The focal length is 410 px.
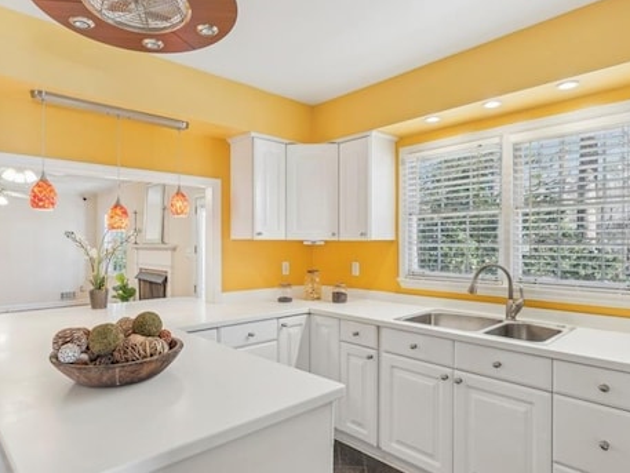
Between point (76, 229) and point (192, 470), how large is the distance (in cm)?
619

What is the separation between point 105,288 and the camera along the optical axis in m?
2.89

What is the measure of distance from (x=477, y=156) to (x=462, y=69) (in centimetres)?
60

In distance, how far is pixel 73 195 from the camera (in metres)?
6.06

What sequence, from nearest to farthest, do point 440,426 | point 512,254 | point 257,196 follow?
point 440,426
point 512,254
point 257,196

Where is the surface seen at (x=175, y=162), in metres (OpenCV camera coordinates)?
(-1.08, -0.57, 3.13)

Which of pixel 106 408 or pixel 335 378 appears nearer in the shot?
pixel 106 408

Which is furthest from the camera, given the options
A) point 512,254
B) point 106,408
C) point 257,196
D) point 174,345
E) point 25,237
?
point 25,237

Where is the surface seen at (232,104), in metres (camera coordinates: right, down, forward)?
(-0.63, -0.99, 3.07)

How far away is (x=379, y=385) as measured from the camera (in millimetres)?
2572

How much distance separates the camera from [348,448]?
2.80 meters

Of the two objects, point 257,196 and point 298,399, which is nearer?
point 298,399

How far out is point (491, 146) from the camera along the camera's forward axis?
2.83m

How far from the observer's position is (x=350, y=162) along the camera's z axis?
3246 mm

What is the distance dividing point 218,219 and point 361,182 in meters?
1.21

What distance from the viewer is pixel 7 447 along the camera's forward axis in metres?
0.88

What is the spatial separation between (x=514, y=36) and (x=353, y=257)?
1.97 metres

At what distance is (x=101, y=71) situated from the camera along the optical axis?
2.41 meters

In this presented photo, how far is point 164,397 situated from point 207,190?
239 centimetres

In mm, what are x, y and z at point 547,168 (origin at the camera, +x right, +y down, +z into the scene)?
(1444, -416, 2580)

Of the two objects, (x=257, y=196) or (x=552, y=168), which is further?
(x=257, y=196)

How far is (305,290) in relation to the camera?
145 inches

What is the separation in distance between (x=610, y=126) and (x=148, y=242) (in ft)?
16.0
